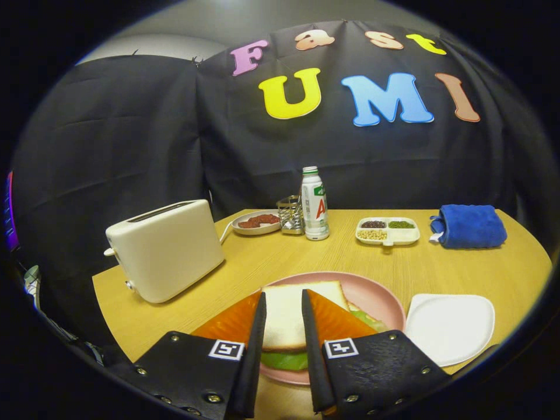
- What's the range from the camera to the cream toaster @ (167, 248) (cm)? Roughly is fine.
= 27
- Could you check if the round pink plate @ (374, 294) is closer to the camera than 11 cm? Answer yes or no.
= No
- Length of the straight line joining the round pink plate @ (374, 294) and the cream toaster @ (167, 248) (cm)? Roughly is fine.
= 33
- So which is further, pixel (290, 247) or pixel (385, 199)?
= pixel (385, 199)
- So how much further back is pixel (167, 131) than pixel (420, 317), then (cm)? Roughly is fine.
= 65
